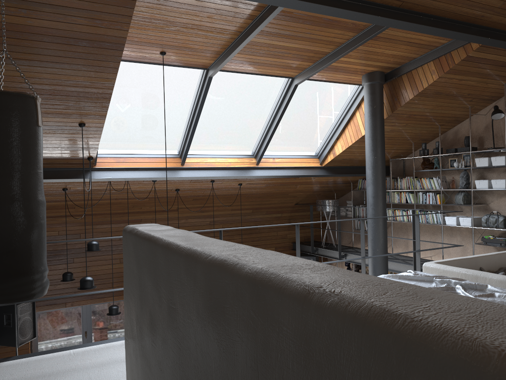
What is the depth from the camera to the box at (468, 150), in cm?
695.5
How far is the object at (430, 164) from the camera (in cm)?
761.0
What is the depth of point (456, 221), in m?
7.089
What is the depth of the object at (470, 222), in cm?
691.8
